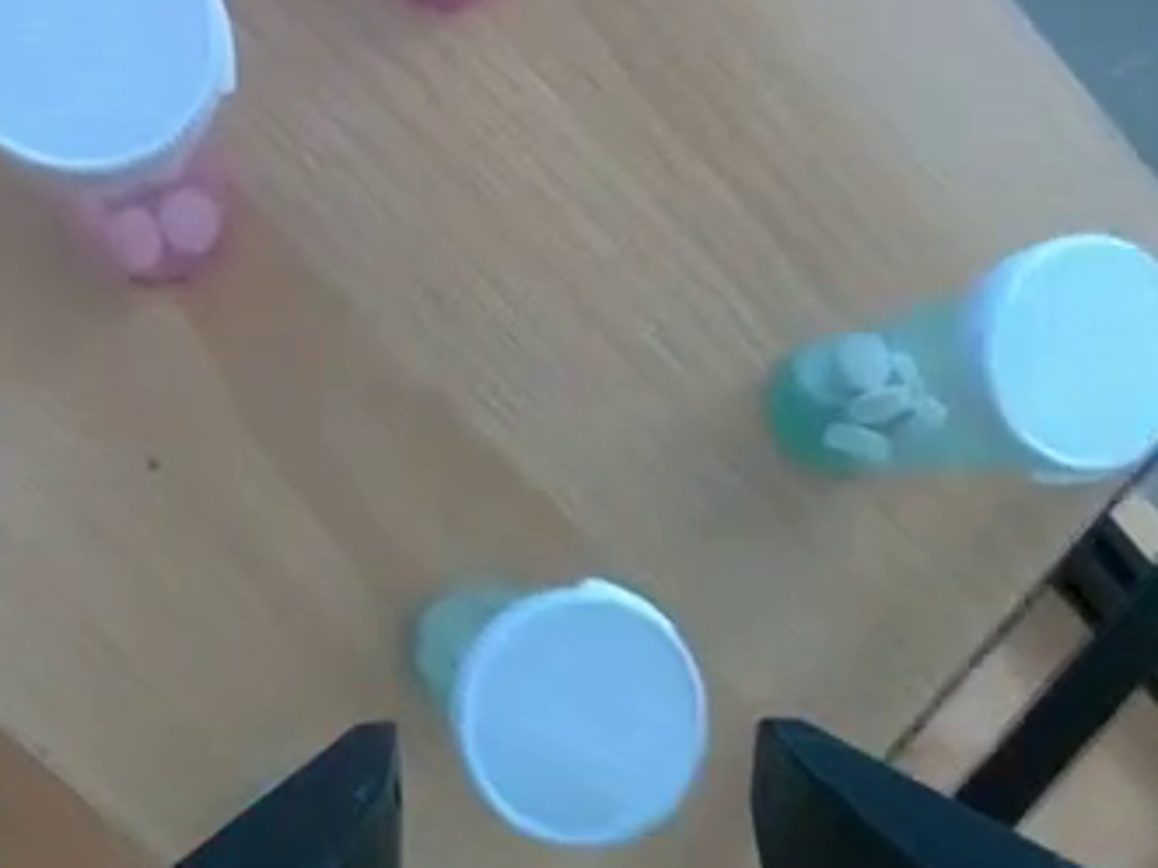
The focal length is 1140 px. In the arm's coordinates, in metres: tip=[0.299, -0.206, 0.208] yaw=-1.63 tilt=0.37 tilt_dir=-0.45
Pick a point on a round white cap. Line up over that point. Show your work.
Round white cap: at (579, 694)
Going straight down, the gripper lands at: (580, 751)
Error right in the picture ≈ 0.000 m
Error up in the picture ≈ 0.005 m
Picture right, in the arm's axes = (cos(yaw), sin(yaw)) = (cos(-1.63), sin(-1.63)) = (-0.059, -0.998)
Picture up, in the arm's axes = (-sin(yaw), cos(yaw)) = (0.998, -0.059)
Move = error right · picture right + error up · picture up = 0.000 · (-0.059, -0.998) + 0.005 · (0.998, -0.059) = (0.005, 0.000) m
Goal = tip + move = (0.299, -0.206) + (0.005, 0.000) = (0.304, -0.206) m
Distance to move = √(0.005² + 0.000²) = 0.005 m
Lined up before moving (within 0.02 m)? 0.005 < 0.02, so yes
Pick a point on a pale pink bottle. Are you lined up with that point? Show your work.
Pale pink bottle: at (82, 29)
Going straight down, the gripper lands at: (580, 751)
Error right in the picture ≈ -0.049 m
Error up in the picture ≈ 0.069 m
Picture right, in the arm's axes = (cos(yaw), sin(yaw)) = (cos(-1.63), sin(-1.63)) = (-0.059, -0.998)
Picture up, in the arm's axes = (-sin(yaw), cos(yaw)) = (0.998, -0.059)
Move = error right · picture right + error up · picture up = -0.049 · (-0.059, -0.998) + 0.069 · (0.998, -0.059) = (0.072, 0.045) m
Goal = tip + move = (0.299, -0.206) + (0.072, 0.045) = (0.371, -0.161) m
Distance to move = √(0.072² + 0.045²) = 0.085 m
Lined up (within 0.02 m)? 0.085 ≥ 0.02, so no
